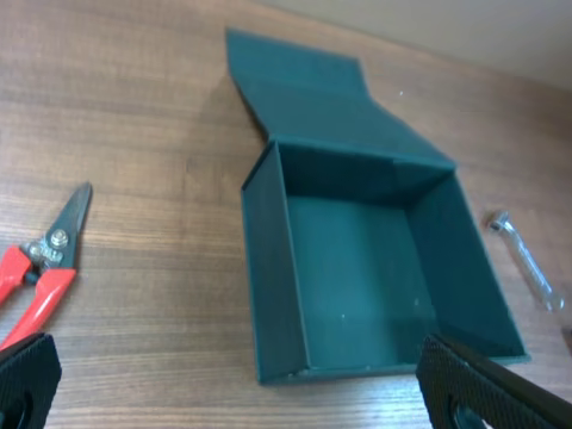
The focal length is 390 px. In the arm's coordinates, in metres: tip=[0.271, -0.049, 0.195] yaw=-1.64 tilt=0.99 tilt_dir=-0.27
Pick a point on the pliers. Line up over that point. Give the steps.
Pliers: pixel (38, 261)
Where the gripper would land: (147, 400)
Offset right in the image ≈ -0.090 m
Offset up in the image ≈ 0.089 m
Image right, in the arm's axes = (cos(yaw), sin(yaw)) = (cos(-1.64), sin(-1.64)) = (-0.069, -0.998)
Image up, in the arm's axes = (-sin(yaw), cos(yaw)) = (0.998, -0.069)
Move = offset right × image right + offset up × image up = -0.090 × (-0.069, -0.998) + 0.089 × (0.998, -0.069) = (0.095, 0.084) m
Target = tip + move = (0.271, -0.049) + (0.095, 0.084) = (0.366, 0.035) m
Length of the move = √(0.095² + 0.084²) = 0.127 m
Lined up to begin with (within 0.02 m)? 0.127 ≥ 0.02, so no
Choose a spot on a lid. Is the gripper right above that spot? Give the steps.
Lid: pixel (300, 82)
Where the gripper would land: (147, 400)
Offset right in the image ≈ 0.144 m
Offset up in the image ≈ 0.367 m
Image right, in the arm's axes = (cos(yaw), sin(yaw)) = (cos(-1.64), sin(-1.64)) = (-0.069, -0.998)
Image up, in the arm's axes = (-sin(yaw), cos(yaw)) = (0.998, -0.069)
Move = offset right × image right + offset up × image up = 0.144 × (-0.069, -0.998) + 0.367 × (0.998, -0.069) = (0.356, -0.169) m
Target = tip + move = (0.271, -0.049) + (0.356, -0.169) = (0.627, -0.218) m
Length of the move = √(0.356² + (-0.169)²) = 0.394 m
Lined up (within 0.02 m)? 0.394 ≥ 0.02, so no
